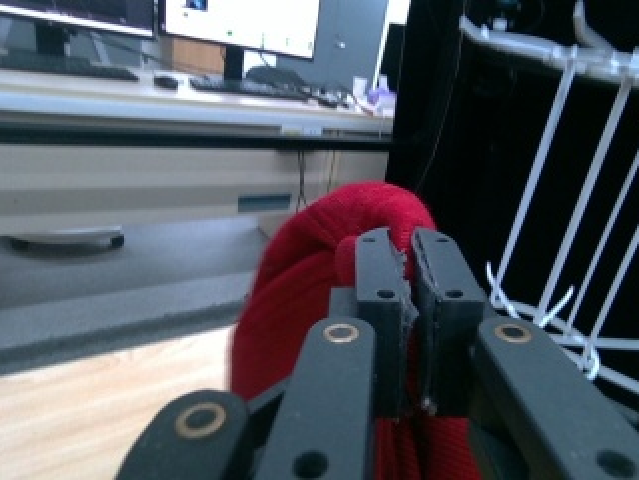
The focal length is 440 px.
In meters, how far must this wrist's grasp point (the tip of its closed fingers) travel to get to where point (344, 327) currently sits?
0.041

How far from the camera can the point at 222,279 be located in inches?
72.55

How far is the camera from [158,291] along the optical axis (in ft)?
5.592

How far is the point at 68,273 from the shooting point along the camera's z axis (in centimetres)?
172.6

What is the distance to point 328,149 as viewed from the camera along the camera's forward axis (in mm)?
1366

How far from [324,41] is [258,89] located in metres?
3.589

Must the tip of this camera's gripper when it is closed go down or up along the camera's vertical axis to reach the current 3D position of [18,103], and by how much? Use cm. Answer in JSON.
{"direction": "up", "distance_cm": 33.6}

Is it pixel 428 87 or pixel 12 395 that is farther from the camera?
pixel 428 87

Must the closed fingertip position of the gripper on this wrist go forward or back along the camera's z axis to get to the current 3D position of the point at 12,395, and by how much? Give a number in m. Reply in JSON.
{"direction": "forward", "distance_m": 0.355}

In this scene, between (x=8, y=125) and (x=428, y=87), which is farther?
(x=428, y=87)

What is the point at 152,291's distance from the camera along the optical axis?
169.9 centimetres

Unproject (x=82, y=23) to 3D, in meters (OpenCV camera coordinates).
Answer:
(-0.776, -0.715, 1.495)

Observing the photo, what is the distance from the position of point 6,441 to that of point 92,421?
0.066 metres

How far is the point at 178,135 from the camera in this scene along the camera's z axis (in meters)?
1.084

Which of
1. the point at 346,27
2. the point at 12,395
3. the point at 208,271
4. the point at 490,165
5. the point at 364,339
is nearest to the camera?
the point at 364,339

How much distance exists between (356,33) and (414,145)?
4.015 meters

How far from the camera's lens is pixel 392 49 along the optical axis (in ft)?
7.303

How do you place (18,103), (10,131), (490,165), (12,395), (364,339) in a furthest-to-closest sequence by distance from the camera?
(490,165), (18,103), (10,131), (12,395), (364,339)

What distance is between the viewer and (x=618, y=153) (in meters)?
1.080

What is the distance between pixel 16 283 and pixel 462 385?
1893 millimetres

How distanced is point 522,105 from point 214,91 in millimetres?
1063

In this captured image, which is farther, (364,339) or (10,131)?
(10,131)

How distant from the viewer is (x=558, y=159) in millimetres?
1211

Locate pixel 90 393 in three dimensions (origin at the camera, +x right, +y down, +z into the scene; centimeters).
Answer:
(-23.8, 16.0, 47.5)

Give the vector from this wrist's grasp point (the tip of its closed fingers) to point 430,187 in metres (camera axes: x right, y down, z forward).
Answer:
(0.397, -0.191, 1.467)

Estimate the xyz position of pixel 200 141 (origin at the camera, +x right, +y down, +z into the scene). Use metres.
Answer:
(-0.296, -0.249, 1.120)

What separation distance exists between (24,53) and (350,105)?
1161mm
